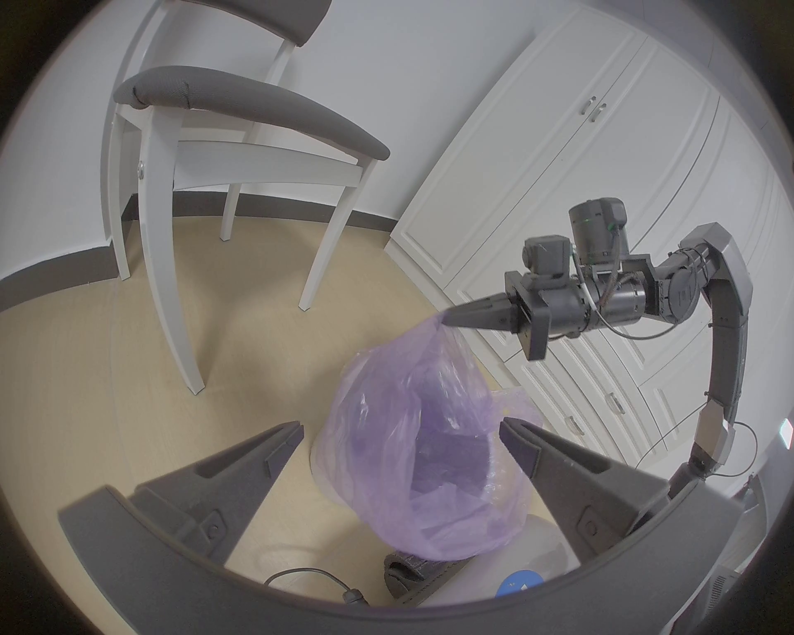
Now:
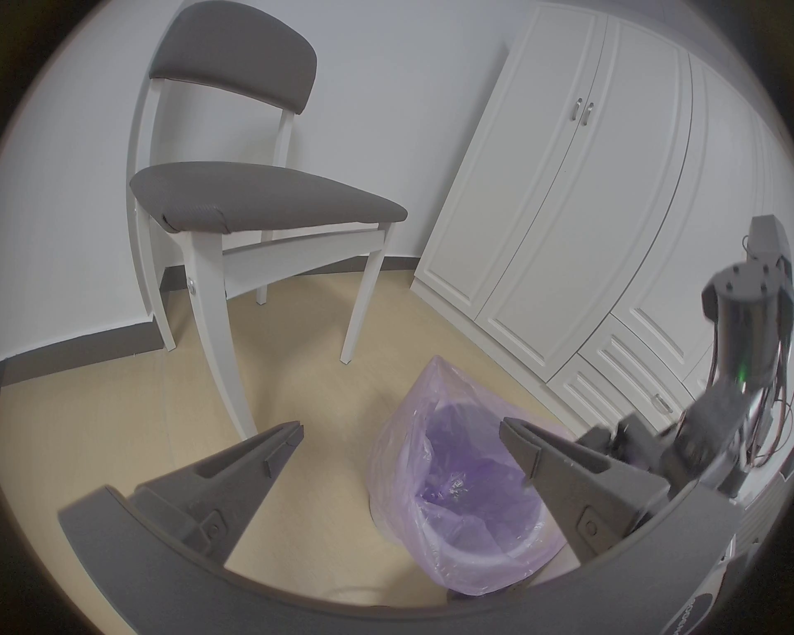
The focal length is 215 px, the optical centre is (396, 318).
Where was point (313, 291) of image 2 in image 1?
[282, 234]
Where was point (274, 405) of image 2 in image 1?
[221, 343]
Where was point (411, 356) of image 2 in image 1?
[373, 313]
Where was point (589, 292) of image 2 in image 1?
hidden
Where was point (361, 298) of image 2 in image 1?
[328, 240]
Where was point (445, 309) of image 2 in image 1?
[415, 274]
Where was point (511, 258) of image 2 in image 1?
[491, 234]
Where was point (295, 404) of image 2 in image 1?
[244, 345]
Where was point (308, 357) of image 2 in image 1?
[265, 299]
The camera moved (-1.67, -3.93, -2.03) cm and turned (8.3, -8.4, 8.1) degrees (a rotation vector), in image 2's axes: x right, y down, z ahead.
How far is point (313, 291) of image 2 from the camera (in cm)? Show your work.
Same point in image 1: (282, 234)
Lens distortion: too large to triangulate
Depth: about 83.7 cm
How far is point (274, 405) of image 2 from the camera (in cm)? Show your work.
Same point in image 1: (221, 343)
Lens distortion: too large to triangulate
Depth: about 42.6 cm
